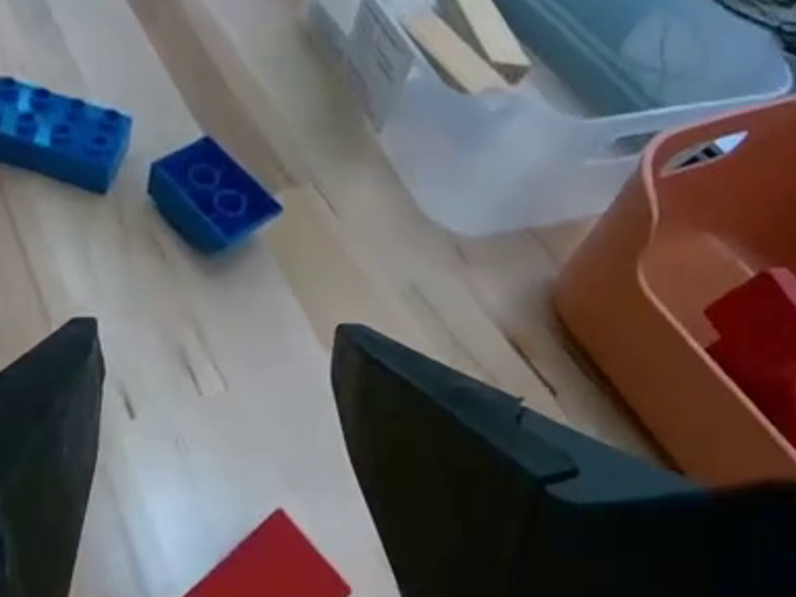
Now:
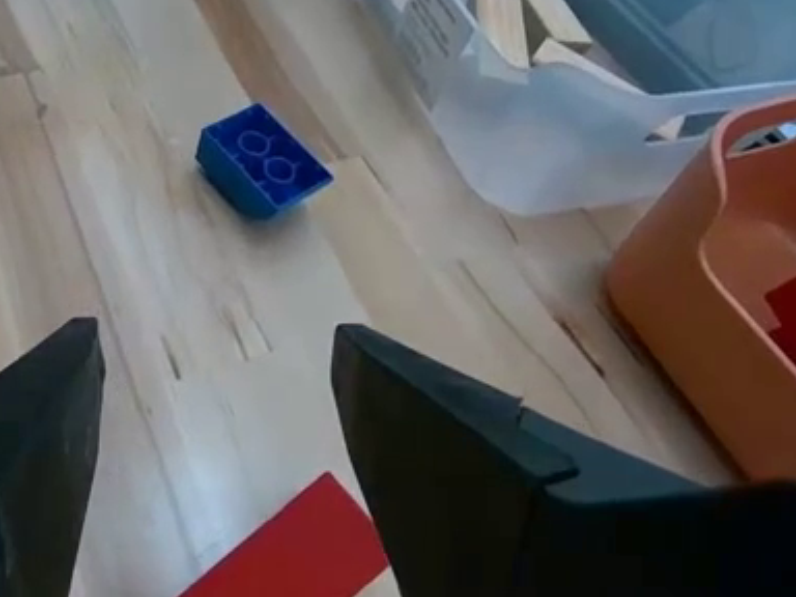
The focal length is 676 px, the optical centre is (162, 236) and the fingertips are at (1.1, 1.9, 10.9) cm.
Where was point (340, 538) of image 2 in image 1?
[296, 571]
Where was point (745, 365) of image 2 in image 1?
[687, 381]
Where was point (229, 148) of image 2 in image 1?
[180, 182]
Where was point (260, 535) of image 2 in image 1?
[218, 573]
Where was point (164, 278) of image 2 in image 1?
[118, 317]
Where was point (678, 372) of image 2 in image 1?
[626, 388]
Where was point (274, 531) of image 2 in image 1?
[232, 568]
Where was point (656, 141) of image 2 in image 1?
[595, 161]
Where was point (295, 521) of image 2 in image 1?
[251, 557]
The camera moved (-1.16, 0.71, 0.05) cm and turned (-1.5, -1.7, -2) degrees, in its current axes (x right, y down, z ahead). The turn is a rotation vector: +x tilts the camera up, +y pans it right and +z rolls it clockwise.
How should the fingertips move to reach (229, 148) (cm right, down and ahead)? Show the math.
Match in image 1: (180, 182)
Lens distortion: small
Without the rotation = (180, 182) rotated by (1.5, 1.7, 2) degrees = (202, 165)
Disparity in x = 202 - 229 = -27 px
Pixels from centre = 202 - 162 = 40 px
Depth = (focal length * move right - pixels from centre * move ahead) / disparity = (676 * (-1.16) - 40 * 0.05) / (-27) = (-784.16 - 2) / (-27) = -786.16 / (-27) = 29.1 cm
Right of the camera = (x - centre x) * depth / focal length = (229 - 162) * 29.1 / 676 = 2.9 cm
Down from the camera = (y - centre y) * depth / focal length = (148 - 236) * 29.1 / 676 = -3.8 cm
From the fingertips = (right, down, depth) - fingertips = (2.9, -3.8, 29.1) - (1.1, 1.9, 10.9) = (1.8, -5.7, 18.2) cm
Between the fingers? no
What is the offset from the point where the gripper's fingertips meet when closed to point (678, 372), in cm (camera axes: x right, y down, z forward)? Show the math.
Match in image 1: (626, 388)
Lens distortion: small, but the point shifts too little to triangulate reliably
Depth by eye ~ 25.6 cm
Right of the camera ~ 19.8 cm
Down from the camera ~ 5.2 cm
From the fingertips = (right, down, depth) - fingertips = (19.8, 5.2, 25.6) - (1.1, 1.9, 10.9) = (18.7, 3.3, 14.7) cm
Between the fingers? no
